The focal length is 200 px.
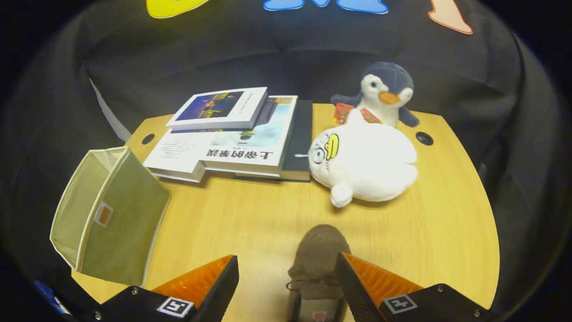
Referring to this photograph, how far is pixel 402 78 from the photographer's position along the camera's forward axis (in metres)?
0.278

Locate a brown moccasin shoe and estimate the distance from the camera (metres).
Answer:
(316, 284), 0.200 metres

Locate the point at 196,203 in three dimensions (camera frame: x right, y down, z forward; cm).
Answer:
(-19.5, 10.2, 39.3)

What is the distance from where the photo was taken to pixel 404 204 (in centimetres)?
32.9

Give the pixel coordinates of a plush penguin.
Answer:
(385, 94)

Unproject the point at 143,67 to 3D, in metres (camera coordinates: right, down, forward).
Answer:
(-0.578, -0.465, 0.568)

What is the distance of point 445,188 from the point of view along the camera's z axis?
334mm

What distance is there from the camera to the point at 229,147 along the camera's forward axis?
1.283ft

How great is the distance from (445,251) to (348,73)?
23.37 inches

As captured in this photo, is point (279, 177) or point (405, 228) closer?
point (405, 228)

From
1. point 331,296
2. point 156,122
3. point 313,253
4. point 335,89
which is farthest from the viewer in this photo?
point 156,122

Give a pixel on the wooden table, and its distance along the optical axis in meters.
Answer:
[257,221], 0.351 meters

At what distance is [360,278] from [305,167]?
29.2cm

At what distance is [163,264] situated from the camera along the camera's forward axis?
0.961 feet

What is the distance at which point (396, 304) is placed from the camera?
5.4cm

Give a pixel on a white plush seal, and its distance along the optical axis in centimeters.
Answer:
(363,164), 28.9 centimeters

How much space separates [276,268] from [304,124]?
361 mm

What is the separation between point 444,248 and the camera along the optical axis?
0.802 feet

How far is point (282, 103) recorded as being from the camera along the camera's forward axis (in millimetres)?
485

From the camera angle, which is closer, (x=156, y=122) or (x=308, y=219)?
(x=308, y=219)

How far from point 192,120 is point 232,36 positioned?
34.6 cm

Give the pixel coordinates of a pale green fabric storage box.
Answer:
(115, 221)
